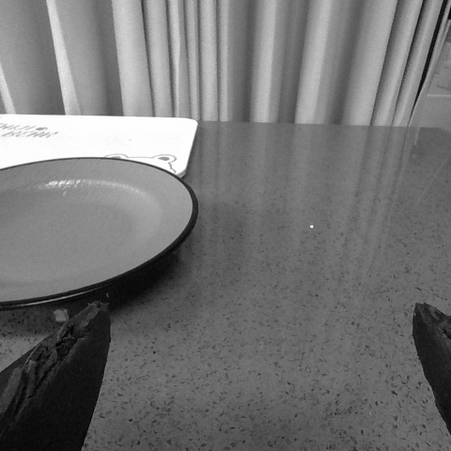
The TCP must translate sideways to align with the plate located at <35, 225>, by 6.7 inches left.
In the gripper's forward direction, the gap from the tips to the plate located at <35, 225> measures 8.0 inches.
